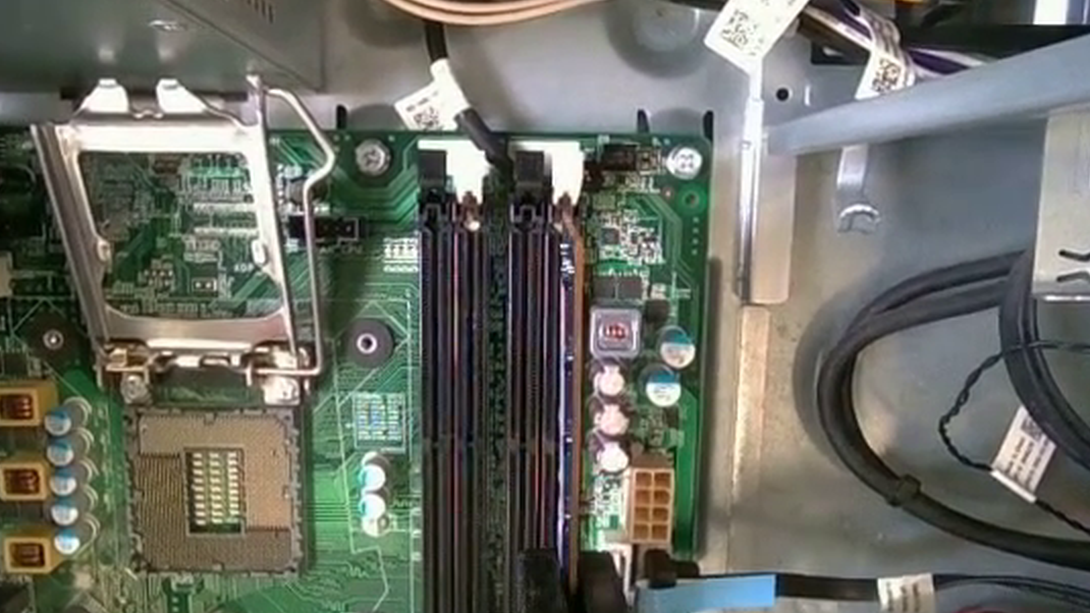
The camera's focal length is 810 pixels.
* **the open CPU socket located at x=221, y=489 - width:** 0.041 m
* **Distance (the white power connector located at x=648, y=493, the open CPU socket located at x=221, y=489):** 0.104 m
